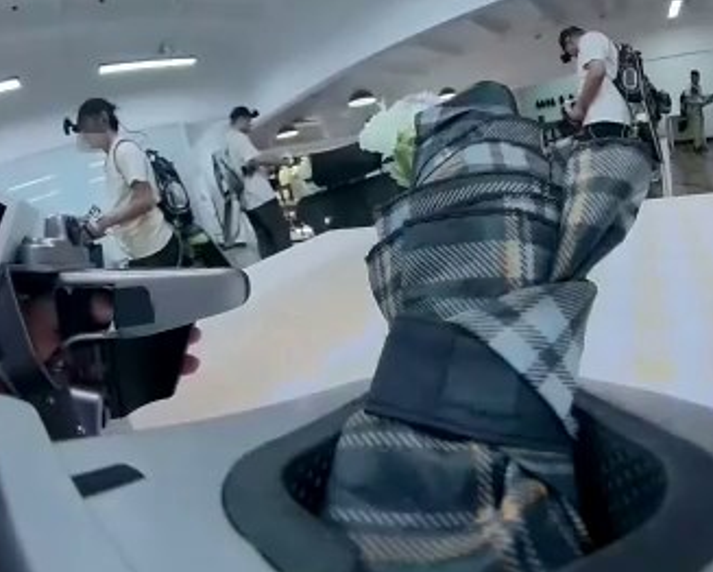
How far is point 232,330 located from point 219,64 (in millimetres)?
6049

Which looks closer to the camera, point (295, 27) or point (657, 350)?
point (657, 350)

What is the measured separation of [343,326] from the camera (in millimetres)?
496

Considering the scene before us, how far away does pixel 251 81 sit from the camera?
511.7cm

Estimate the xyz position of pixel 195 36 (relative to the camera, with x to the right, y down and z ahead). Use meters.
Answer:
(-2.815, -3.603, 4.335)

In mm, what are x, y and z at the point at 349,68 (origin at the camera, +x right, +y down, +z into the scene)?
(-233, -2615, 3601)

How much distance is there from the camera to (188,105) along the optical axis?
4.891 metres

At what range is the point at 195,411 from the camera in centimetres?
40.7

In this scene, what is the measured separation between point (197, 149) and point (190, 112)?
2.063 ft

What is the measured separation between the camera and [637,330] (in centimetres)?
24.8

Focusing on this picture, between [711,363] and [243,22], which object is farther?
[243,22]

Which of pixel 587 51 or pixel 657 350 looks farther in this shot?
pixel 587 51

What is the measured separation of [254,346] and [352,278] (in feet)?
0.768

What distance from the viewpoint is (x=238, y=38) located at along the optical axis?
4.675 metres

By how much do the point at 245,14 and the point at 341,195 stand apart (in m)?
4.822

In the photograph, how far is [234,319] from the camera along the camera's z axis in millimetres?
665

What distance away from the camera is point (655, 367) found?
20.3 centimetres

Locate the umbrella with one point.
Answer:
(491, 280)
